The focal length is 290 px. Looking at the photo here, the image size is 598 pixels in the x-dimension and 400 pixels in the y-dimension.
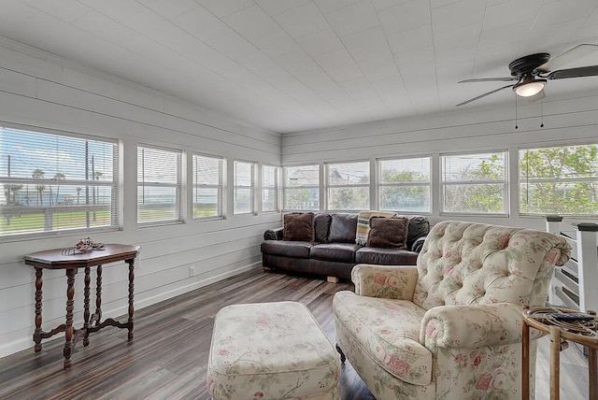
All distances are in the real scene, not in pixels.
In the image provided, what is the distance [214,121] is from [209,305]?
2556 mm

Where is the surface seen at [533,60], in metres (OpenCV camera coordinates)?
(2.14, -1.28, 2.70)

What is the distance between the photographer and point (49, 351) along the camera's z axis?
240 cm

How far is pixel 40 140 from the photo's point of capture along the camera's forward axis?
2.61 meters

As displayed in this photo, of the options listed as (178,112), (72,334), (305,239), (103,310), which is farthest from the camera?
(305,239)

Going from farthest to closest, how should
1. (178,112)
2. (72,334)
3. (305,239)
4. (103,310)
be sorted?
1. (305,239)
2. (178,112)
3. (103,310)
4. (72,334)

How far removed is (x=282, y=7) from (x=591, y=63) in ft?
10.3

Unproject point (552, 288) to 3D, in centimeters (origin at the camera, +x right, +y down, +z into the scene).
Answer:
(280, 97, 325)

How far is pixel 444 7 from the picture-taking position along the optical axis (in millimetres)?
2004

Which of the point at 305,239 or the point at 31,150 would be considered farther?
the point at 305,239

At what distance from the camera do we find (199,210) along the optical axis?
4.20 m

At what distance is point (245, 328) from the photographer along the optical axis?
1.69m

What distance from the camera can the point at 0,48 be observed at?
91.0 inches

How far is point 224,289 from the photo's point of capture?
3988 mm

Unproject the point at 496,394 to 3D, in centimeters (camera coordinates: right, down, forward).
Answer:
(102, 100, 152)

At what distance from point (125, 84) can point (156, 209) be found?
1437 mm

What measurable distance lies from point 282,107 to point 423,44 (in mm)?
2132

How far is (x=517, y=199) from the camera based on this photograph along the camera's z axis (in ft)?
13.5

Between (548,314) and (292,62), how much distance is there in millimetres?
2630

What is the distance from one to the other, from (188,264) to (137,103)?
2075 millimetres

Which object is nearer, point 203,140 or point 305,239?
point 203,140

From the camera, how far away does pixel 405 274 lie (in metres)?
2.28
